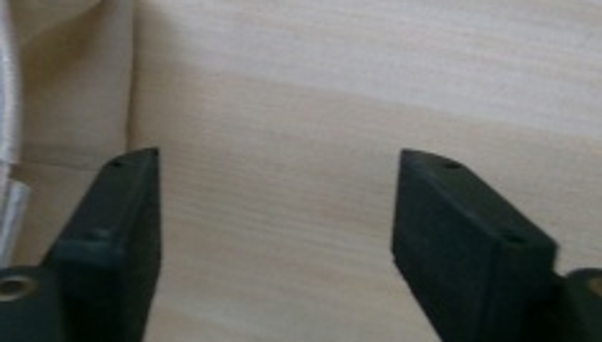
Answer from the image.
which is deeper the spot at pixel <422, 333> or the spot at pixel <488, 338>
Use a full sentence.
=> Of the spot at pixel <422, 333> and the spot at pixel <488, 338>, the one with the larger depth is the spot at pixel <422, 333>.
depth from camera for the spot at pixel <256, 131>
In meters, please. Use a full sentence.
=> The spot at pixel <256, 131> lies at roughly 0.184m from the camera.
Please report the distance between the lens and the spot at pixel <302, 75>. In meters, please. Use a full sentence.
=> The camera sees the spot at pixel <302, 75> at a depth of 0.186m.
Please estimate how far the spot at pixel <256, 131> lies from the spot at pixel <302, 75>. In meters, please. Use a full sentence.
=> From the spot at pixel <256, 131> to the spot at pixel <302, 75> it is 0.024m.
Could you work out the distance between the spot at pixel <422, 333> and the spot at pixel <501, 167> (meters)? Use a full sentence.
=> From the spot at pixel <422, 333> to the spot at pixel <501, 167> it is 0.055m.
does the spot at pixel <519, 197> exceed 0.08m in distance from the camera
Answer yes or no.
=> yes
From the spot at pixel <519, 197>, how far is the spot at pixel <156, 312> (meters)? Use a full sentence.
=> The straight-line distance between the spot at pixel <519, 197> and the spot at pixel <156, 312> is 0.117m.
Give me the depth of the spot at pixel <501, 167>. In meters, please. Use a full sentence.
=> Seen from the camera, the spot at pixel <501, 167> lies at a depth of 0.174m.
